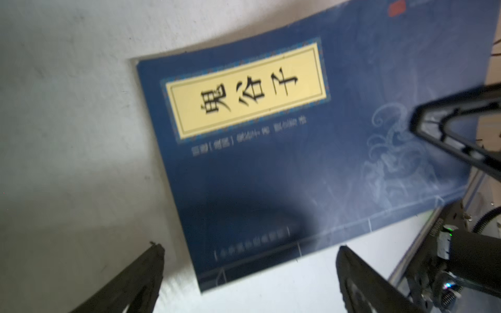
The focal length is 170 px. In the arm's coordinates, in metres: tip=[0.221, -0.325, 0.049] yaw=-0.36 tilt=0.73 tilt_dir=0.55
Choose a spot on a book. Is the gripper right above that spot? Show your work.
Book: pixel (298, 164)
Going straight down, the gripper lands at: (236, 243)
Offset right in the picture ~ 0.030 m
Offset up in the picture ~ 0.047 m
Picture right, in the arm's axes = (cos(yaw), sin(yaw)) = (cos(-0.36), sin(-0.36)) = (0.936, -0.352)
Picture up, in the arm's axes = (-sin(yaw), cos(yaw)) = (0.352, 0.936)
Move = offset right * picture right + offset up * picture up = 0.030 * (0.936, -0.352) + 0.047 * (0.352, 0.936) = (0.045, 0.033) m
New position = tip + move = (0.221, -0.325) + (0.045, 0.033) = (0.266, -0.292) m
Length of the move = sqrt(0.045**2 + 0.033**2) = 0.056 m
Lined up (within 0.02 m)? 0.056 >= 0.02, so no
